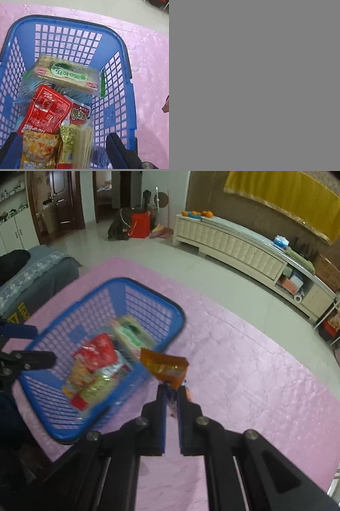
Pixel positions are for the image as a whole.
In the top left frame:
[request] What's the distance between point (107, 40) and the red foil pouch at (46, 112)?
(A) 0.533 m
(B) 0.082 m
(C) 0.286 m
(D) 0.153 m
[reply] (D)
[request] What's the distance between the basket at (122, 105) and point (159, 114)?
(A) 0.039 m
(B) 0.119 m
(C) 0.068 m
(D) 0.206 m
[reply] (D)
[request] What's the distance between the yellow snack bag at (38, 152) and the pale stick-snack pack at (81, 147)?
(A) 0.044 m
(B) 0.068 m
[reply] (B)
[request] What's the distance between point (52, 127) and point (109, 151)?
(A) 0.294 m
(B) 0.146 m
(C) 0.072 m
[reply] (B)
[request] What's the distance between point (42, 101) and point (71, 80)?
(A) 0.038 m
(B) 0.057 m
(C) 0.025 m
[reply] (B)
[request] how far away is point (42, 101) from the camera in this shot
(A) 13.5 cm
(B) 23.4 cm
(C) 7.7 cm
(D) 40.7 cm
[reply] (B)
